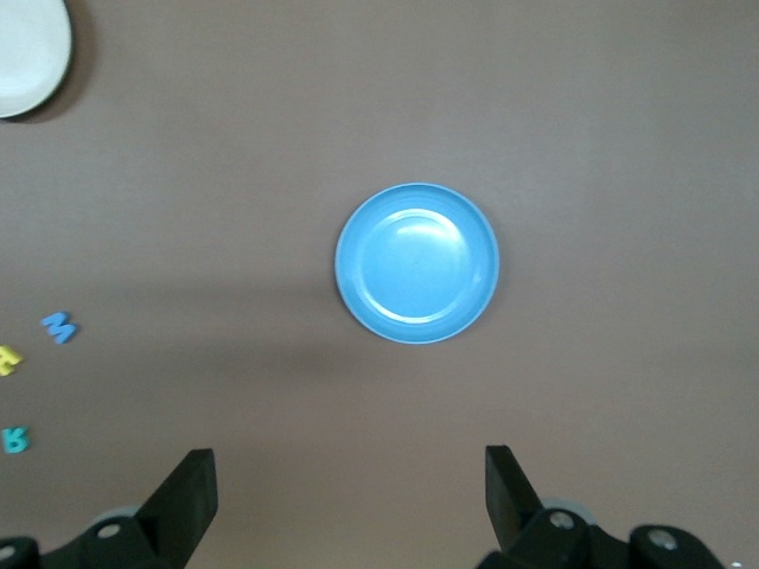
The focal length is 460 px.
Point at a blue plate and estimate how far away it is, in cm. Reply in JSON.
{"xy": [415, 264], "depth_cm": 57.5}
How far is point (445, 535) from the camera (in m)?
0.626
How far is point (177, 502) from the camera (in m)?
0.119
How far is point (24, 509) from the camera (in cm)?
63.6
